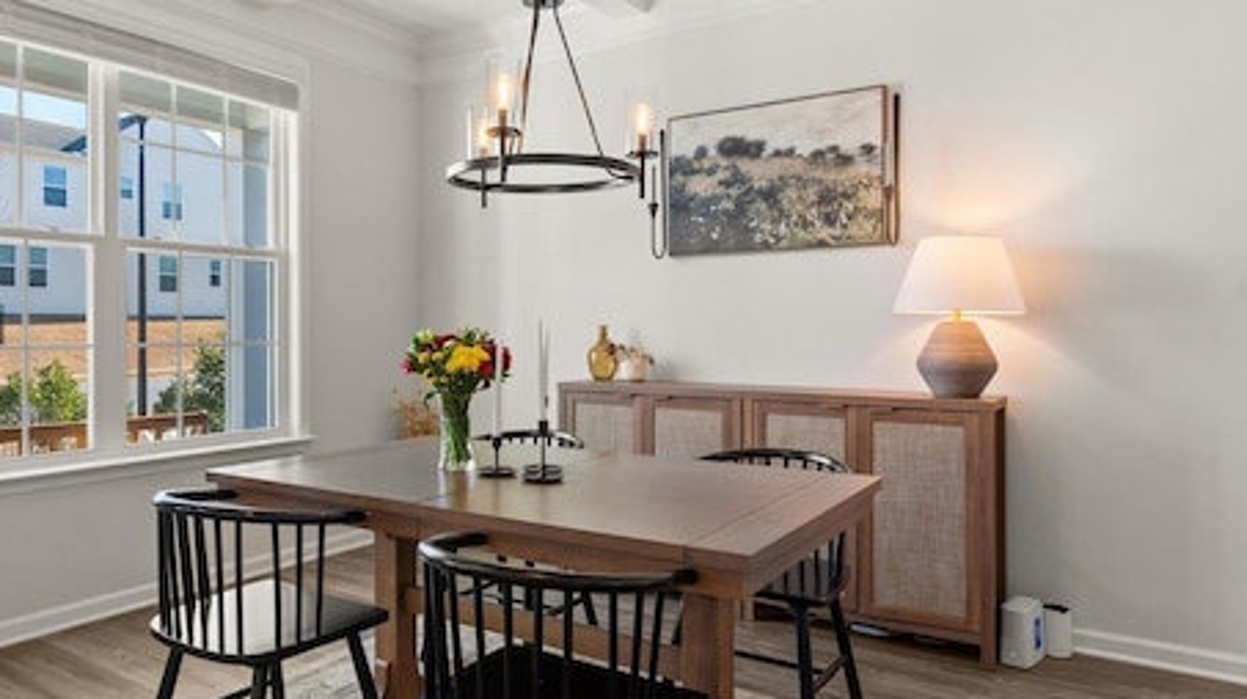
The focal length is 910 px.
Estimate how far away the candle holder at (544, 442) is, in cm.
262.5
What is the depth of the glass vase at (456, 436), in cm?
276.0
